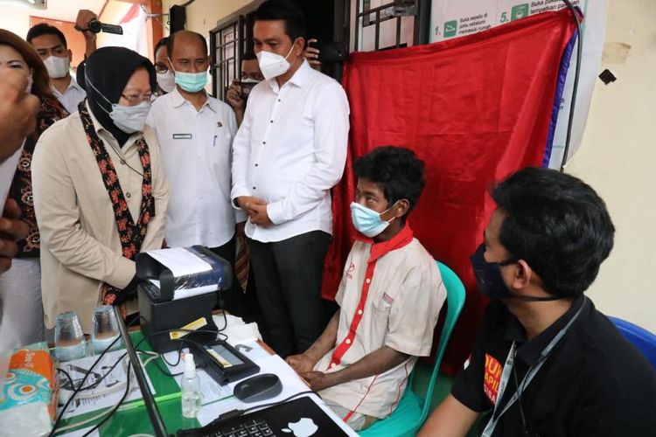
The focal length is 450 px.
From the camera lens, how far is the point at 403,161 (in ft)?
5.06

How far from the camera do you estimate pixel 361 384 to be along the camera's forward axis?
1431mm

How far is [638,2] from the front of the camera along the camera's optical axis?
1.19 metres

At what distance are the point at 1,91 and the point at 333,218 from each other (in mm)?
1698

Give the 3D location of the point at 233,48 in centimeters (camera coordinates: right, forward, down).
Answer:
(-79, 373, -142)

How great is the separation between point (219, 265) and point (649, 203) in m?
1.17

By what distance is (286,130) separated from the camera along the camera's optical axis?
1990mm

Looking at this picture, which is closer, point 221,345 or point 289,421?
point 289,421

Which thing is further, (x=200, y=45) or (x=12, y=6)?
(x=12, y=6)

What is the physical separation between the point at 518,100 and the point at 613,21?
311 mm

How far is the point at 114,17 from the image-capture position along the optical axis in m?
6.91

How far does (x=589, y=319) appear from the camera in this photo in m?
0.86

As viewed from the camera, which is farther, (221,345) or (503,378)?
(221,345)

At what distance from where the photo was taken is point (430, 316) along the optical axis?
56.0 inches

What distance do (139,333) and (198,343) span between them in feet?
0.79

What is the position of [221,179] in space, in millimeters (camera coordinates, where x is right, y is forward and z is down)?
(-551, 2318, -202)

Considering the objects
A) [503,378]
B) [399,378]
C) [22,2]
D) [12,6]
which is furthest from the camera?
[12,6]

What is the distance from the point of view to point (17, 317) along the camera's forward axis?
170cm

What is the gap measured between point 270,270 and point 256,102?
2.70 ft

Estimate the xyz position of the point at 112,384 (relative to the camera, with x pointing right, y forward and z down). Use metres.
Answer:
(-0.51, 1.06, 0.39)

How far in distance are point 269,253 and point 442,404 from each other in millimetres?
1142

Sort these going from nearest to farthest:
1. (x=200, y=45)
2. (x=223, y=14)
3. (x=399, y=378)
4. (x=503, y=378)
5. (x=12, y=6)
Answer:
(x=503, y=378)
(x=399, y=378)
(x=200, y=45)
(x=223, y=14)
(x=12, y=6)

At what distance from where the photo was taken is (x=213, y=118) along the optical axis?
91.9 inches
